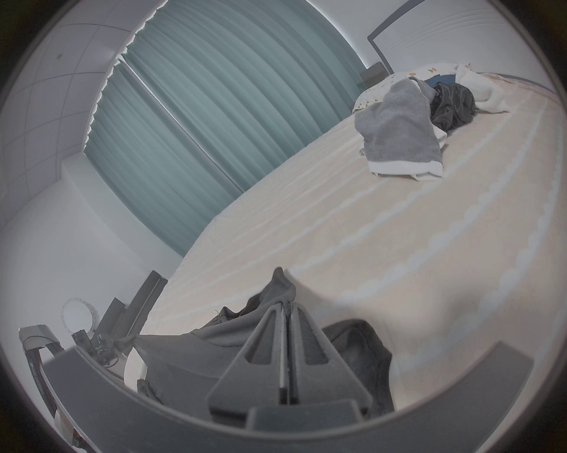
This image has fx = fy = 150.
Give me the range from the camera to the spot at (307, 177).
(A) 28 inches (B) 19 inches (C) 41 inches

(B) 19 inches

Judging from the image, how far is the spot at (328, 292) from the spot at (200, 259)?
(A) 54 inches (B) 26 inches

(B) 26 inches

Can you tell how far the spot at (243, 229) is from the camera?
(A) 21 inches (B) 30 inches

(A) 21 inches

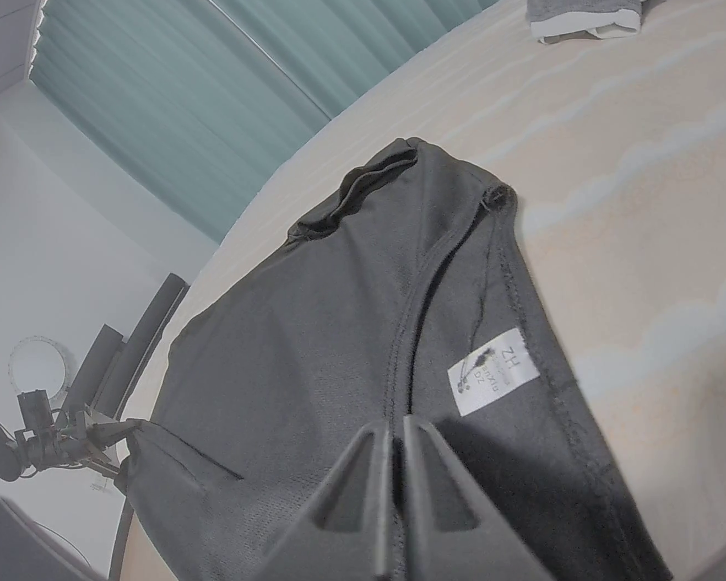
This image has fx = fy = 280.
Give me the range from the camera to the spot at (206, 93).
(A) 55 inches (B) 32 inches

(A) 55 inches

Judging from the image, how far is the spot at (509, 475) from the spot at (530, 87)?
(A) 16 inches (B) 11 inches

(B) 11 inches

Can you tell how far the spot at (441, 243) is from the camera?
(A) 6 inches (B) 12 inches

(A) 6 inches

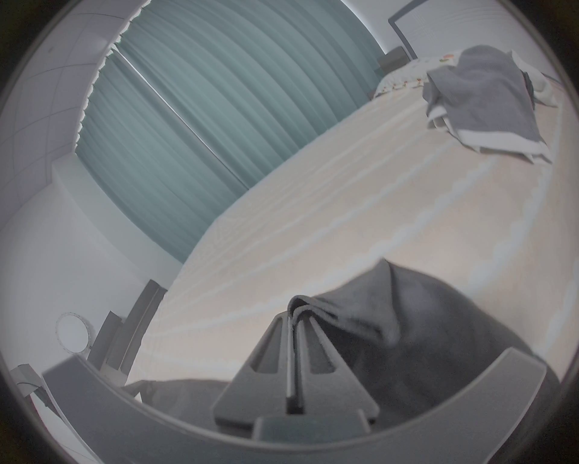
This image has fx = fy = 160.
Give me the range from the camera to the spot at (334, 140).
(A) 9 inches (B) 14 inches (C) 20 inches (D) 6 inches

(C) 20 inches

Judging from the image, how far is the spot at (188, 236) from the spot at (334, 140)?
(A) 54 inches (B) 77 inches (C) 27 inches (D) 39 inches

(B) 77 inches

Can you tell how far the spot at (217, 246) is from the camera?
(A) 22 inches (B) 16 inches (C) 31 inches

(A) 22 inches

